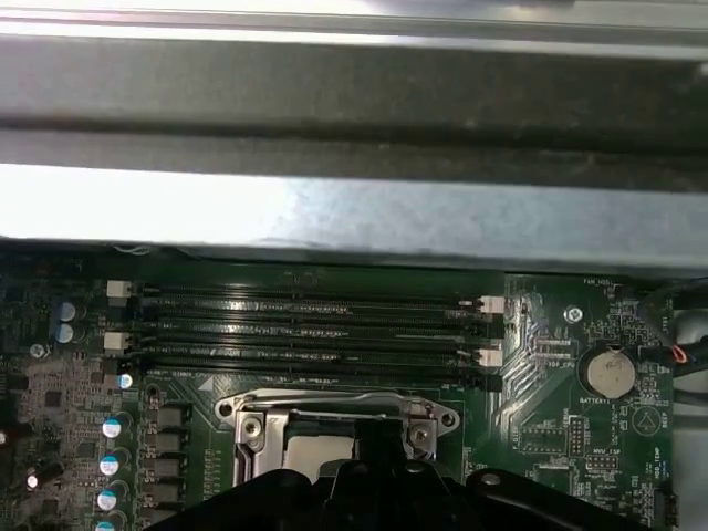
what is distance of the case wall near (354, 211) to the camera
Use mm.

approx. 39mm

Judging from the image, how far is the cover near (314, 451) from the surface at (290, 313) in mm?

approx. 57mm

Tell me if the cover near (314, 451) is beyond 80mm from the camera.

yes

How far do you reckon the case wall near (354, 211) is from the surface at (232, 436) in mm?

approx. 171mm

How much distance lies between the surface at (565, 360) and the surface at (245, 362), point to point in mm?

approx. 136mm

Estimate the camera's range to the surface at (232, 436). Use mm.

approx. 184mm

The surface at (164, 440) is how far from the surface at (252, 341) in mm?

approx. 54mm

